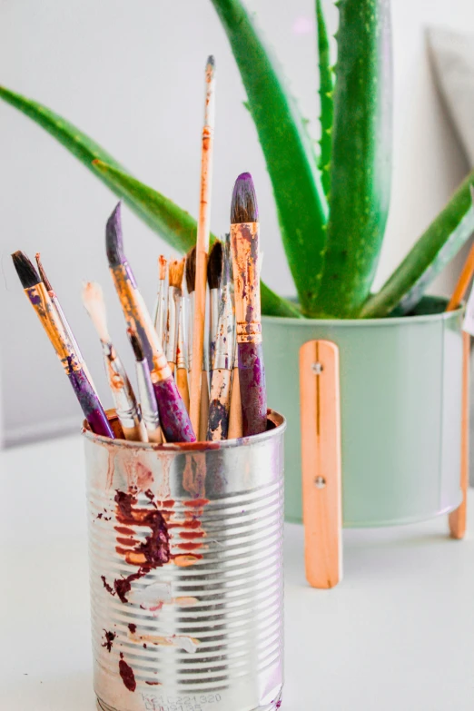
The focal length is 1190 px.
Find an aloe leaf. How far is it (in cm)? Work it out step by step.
Pixel: (176, 225)
Edges: (94, 162), (300, 316)
Apparent size = sqrt((300 - 94)**2 + (316 - 162)**2) = 257 px
Actual size ~ 13.2 cm
Distance from the camera = focal length * actual size / apparent size = 1190 * 13.2 / 257 = 61.1 cm
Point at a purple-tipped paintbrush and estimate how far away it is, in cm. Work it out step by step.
Pixel: (247, 303)
Edges: (243, 172), (252, 434)
Apparent size = sqrt((252 - 243)**2 + (434 - 172)**2) = 262 px
Actual size ~ 10.1 cm
Distance from the camera = focal length * actual size / apparent size = 1190 * 10.1 / 262 = 45.9 cm
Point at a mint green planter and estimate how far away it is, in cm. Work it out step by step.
Pixel: (380, 411)
Edges: (354, 320), (412, 520)
Apparent size = sqrt((412 - 354)**2 + (520 - 320)**2) = 208 px
Actual size ~ 10.5 cm
Distance from the camera = focal length * actual size / apparent size = 1190 * 10.5 / 208 = 60.1 cm
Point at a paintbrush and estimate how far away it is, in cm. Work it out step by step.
Pixel: (203, 247)
Edges: (195, 429), (212, 56)
Apparent size = sqrt((212 - 195)**2 + (429 - 56)**2) = 373 px
Actual size ~ 15.0 cm
Distance from the camera = focal length * actual size / apparent size = 1190 * 15.0 / 373 = 47.9 cm
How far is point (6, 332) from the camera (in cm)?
75.9
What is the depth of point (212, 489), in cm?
44.2
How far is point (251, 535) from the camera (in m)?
0.452
